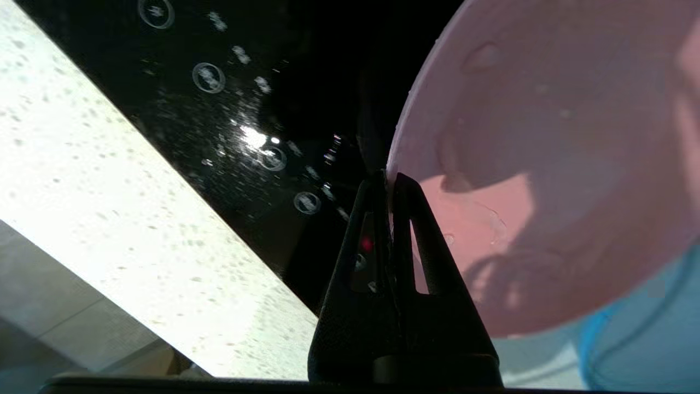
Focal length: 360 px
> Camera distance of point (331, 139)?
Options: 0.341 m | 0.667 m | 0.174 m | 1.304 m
0.174 m
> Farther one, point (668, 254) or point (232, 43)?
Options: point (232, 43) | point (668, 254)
point (668, 254)
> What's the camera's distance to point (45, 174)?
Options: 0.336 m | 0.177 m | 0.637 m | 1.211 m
0.177 m
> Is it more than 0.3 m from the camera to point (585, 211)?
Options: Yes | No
No
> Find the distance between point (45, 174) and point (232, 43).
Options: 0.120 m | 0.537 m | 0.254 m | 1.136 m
0.120 m
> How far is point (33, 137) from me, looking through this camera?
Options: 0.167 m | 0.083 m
0.167 m
